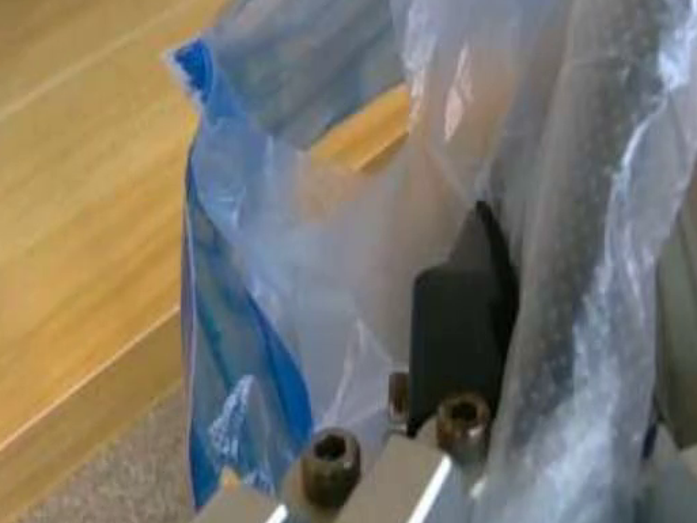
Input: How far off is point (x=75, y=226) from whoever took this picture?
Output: 0.359 m
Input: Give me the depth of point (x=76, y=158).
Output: 0.370 m
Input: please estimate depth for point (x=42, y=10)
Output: 0.395 m
